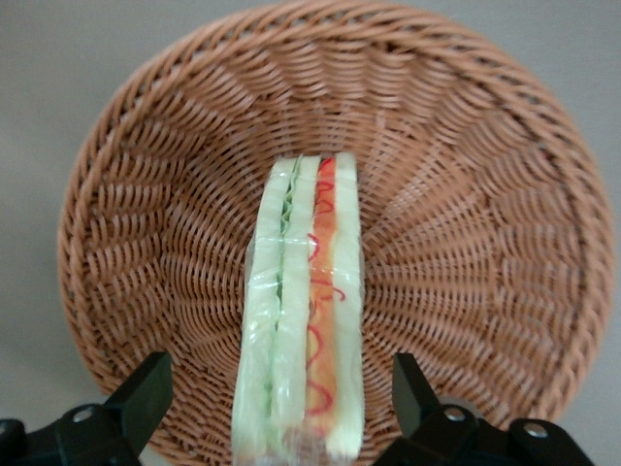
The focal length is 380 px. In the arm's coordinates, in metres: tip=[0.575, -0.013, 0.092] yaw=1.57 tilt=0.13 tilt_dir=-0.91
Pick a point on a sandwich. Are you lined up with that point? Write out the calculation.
Sandwich: at (303, 321)
Where the gripper would land: (285, 358)
Offset right in the picture ≈ 0.009 m
Offset up in the picture ≈ 0.021 m
Picture right, in the arm's axes = (cos(yaw), sin(yaw)) = (cos(1.57), sin(1.57)) = (0.001, 1.000)
Picture up, in the arm's axes = (-sin(yaw), cos(yaw)) = (-1.000, 0.001)
Move = offset right · picture right + offset up · picture up = 0.009 · (0.001, 1.000) + 0.021 · (-1.000, 0.001) = (-0.021, 0.009) m
Goal = tip + move = (0.575, -0.013) + (-0.021, 0.009) = (0.554, -0.004) m
Distance to move = √((-0.021)² + 0.009²) = 0.023 m
Lined up (within 0.02 m)? 0.023 ≥ 0.02, so no
